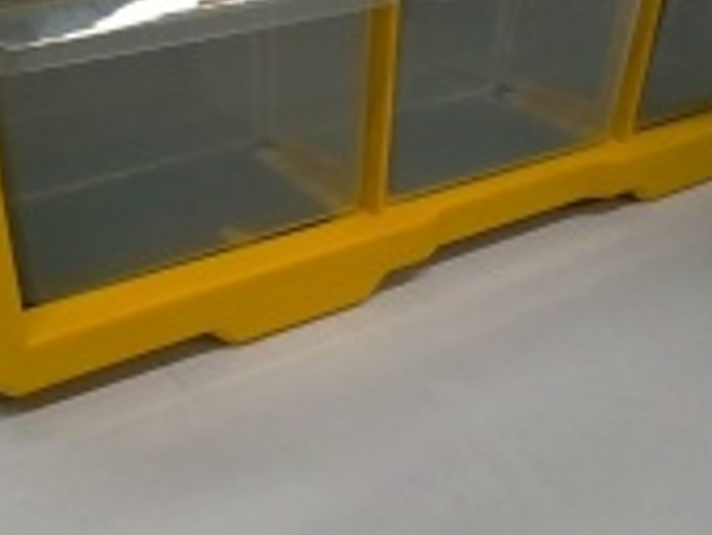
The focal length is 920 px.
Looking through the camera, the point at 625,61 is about thirty-five centimetres away.
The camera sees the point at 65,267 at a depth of twenty-four centimetres.
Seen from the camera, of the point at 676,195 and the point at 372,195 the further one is the point at 676,195.
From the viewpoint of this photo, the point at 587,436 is twenty-five centimetres away.
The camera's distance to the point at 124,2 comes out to twenty-one centimetres.
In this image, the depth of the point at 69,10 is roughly twenty centimetres.
